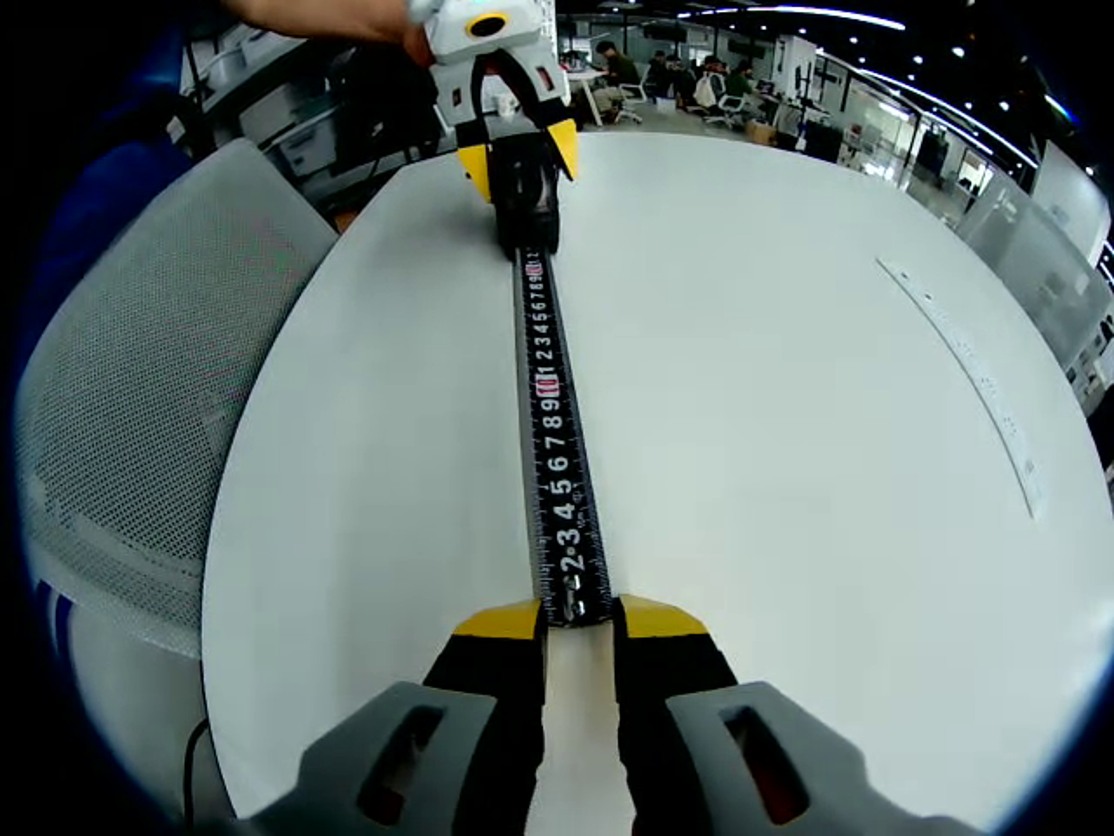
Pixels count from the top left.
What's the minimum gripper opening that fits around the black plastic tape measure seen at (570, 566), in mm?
approximately 24mm
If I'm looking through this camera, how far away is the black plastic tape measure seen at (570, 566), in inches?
approximately 4.5in
